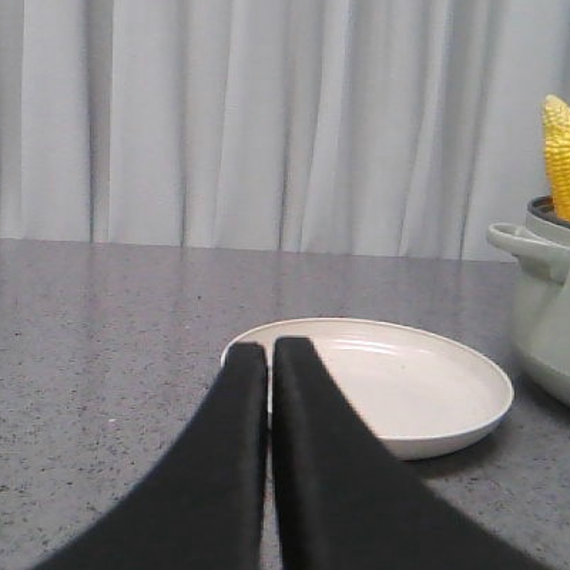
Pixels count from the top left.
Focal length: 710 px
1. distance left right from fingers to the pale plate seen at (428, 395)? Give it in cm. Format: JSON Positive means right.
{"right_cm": 11.6}
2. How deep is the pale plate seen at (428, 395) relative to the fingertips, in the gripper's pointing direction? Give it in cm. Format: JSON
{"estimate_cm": 30.7}
